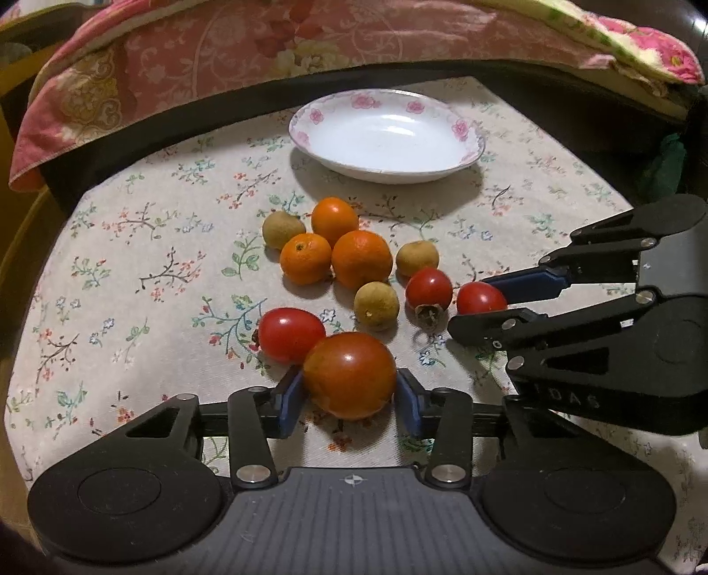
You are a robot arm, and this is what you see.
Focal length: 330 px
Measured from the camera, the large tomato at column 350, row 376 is 132 mm away.
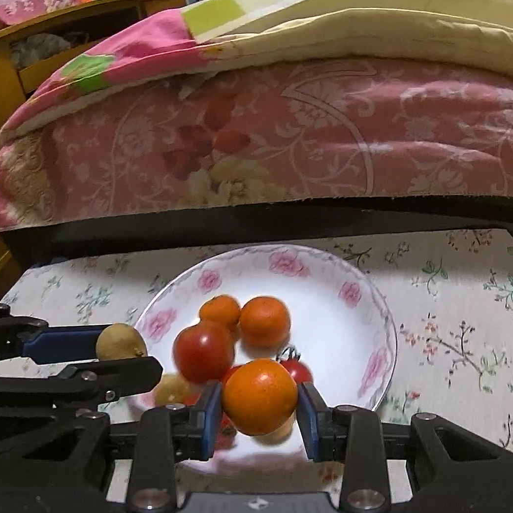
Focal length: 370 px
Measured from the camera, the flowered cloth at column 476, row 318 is 244 mm away.
